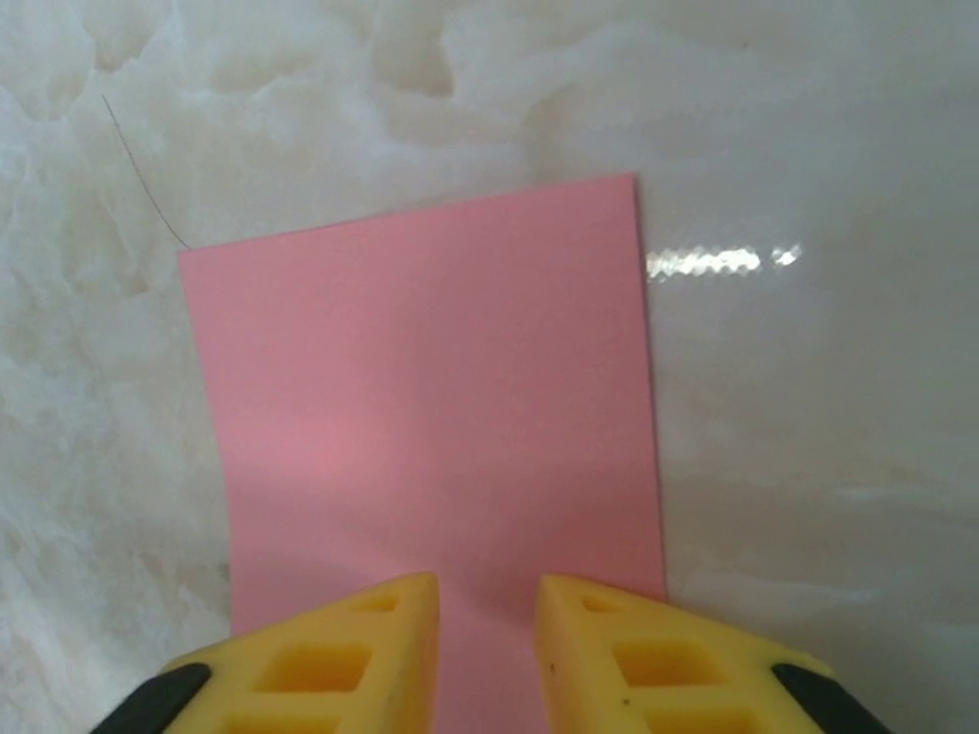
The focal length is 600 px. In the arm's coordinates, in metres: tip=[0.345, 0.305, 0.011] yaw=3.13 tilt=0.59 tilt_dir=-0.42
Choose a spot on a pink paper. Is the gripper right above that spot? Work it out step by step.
Pink paper: pixel (426, 378)
Going straight down, the gripper lands at: (501, 593)
Offset right in the picture ≈ -0.013 m
Offset up in the picture ≈ 0.034 m
Picture right, in the arm's axes = (cos(yaw), sin(yaw)) = (cos(3.13), sin(3.13)) = (-1.000, 0.012)
Picture up, in the arm's axes = (-sin(yaw), cos(yaw)) = (-0.012, -1.000)
Move = offset right × picture right + offset up × picture up = -0.013 × (-1.000, 0.012) + 0.034 × (-0.012, -1.000) = (0.013, -0.034) m
Goal = tip + move = (0.345, 0.305) + (0.013, -0.034) = (0.358, 0.271) m
Distance to move = √(0.013² + (-0.034)²) = 0.036 m
Lined up (within 0.02 m)? 0.036 ≥ 0.02, so no
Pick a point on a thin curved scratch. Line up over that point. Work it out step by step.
Thin curved scratch: pixel (103, 95)
Going straight down, the gripper lands at: (501, 593)
Offset right in the picture ≈ -0.091 m
Offset up in the picture ≈ 0.083 m
Picture right, in the arm's axes = (cos(yaw), sin(yaw)) = (cos(3.13), sin(3.13)) = (-1.000, 0.012)
Picture up, in the arm's axes = (-sin(yaw), cos(yaw)) = (-0.012, -1.000)
Move = offset right × picture right + offset up × picture up = -0.091 × (-1.000, 0.012) + 0.083 × (-0.012, -1.000) = (0.090, -0.084) m
Goal = tip + move = (0.345, 0.305) + (0.090, -0.084) = (0.435, 0.221) m
Distance to move = √(0.090² + (-0.084)²) = 0.123 m
Already lined up (within 0.02 m)? 0.123 ≥ 0.02, so no
